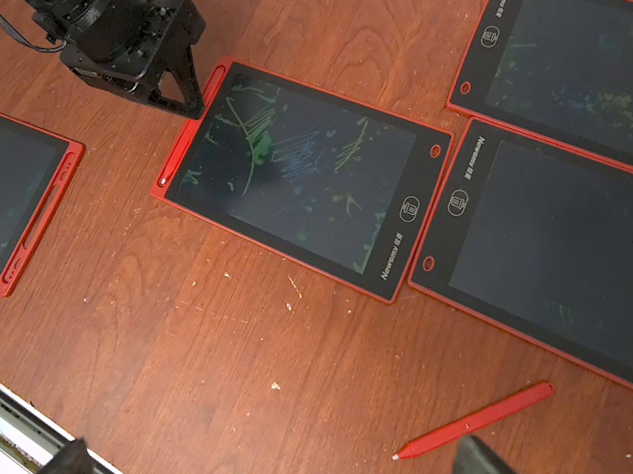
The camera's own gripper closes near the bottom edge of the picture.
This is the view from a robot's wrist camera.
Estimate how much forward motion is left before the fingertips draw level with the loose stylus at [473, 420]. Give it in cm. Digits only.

13.4

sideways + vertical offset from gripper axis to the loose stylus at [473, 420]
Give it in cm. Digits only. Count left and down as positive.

(-12.9, 14.4)

